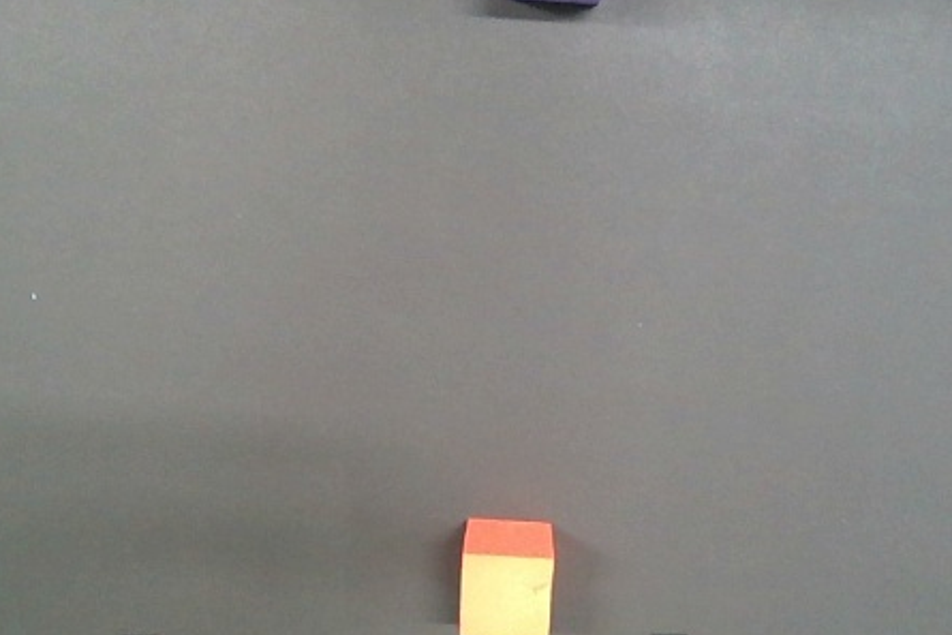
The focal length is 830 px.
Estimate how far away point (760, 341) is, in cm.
56.2
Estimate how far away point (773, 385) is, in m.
0.568
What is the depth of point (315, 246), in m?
0.572
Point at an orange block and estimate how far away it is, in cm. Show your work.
Position in the image: (508, 552)
Edges: (463, 579), (551, 584)
Apparent size = √((551 - 463)² + (584 - 579)²) = 88 px
Actual size ≈ 6.0 cm
Distance = focal length · actual size / apparent size = 830 · 6.0 / 88 = 56.6 cm
